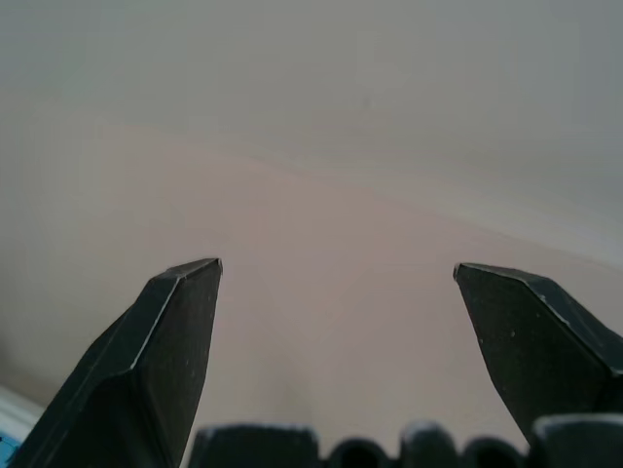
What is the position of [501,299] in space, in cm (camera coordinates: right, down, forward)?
(4.2, 1.4, 8.2)

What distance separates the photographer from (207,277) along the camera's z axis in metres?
0.09

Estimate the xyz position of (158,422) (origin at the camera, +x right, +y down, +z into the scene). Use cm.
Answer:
(-2.4, 3.1, 6.3)

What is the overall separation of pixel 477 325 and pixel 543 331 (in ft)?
0.08

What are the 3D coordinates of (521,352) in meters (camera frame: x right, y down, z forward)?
(0.042, 0.023, 0.075)

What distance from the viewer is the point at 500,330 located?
0.08 metres

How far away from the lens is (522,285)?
74mm

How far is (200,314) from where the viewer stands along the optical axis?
85 mm

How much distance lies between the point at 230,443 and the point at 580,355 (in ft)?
0.18

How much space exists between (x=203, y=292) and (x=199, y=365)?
0.63 inches

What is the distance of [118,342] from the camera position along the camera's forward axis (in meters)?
0.06

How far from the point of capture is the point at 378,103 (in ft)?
1.25

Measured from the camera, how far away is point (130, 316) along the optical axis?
6.5cm

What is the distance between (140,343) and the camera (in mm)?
61

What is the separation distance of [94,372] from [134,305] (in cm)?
1.3

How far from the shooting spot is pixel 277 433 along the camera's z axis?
4.9 centimetres
